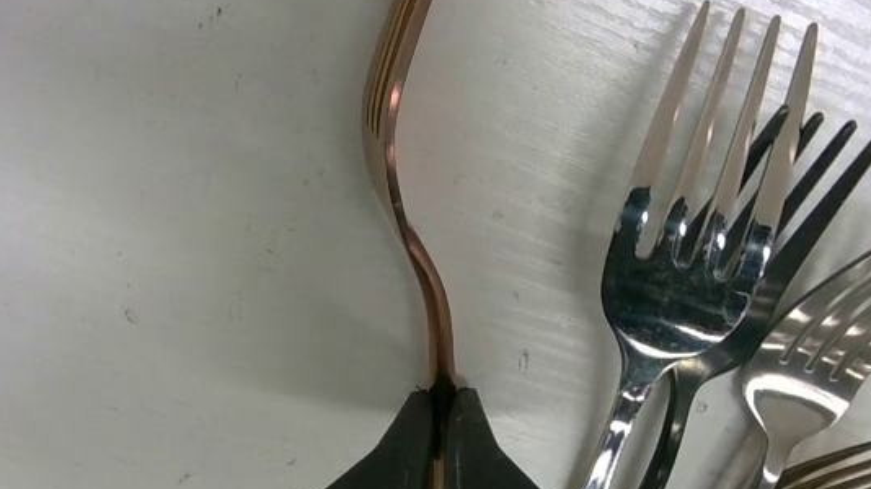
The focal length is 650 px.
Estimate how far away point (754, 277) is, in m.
0.121
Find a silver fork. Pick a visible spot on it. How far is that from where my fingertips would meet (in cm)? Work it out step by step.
Where the fingertips would meet: at (447, 404), depth ~ 14.9 cm
Silver fork: at (674, 300), depth ~ 12.3 cm
Ahead = object depth - fingertip depth = 12.3 - 14.9 = -2.6 cm
Right of the fingertips ~ 4.4 cm
Down from the fingertips ~ -2.3 cm
Total distance = sqrt(ahead**2 + right**2 + down**2) = sqrt((-2.6)**2 + 4.4**2 + (-2.3)**2) = 5.6 cm
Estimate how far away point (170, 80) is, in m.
0.124
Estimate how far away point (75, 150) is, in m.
0.130
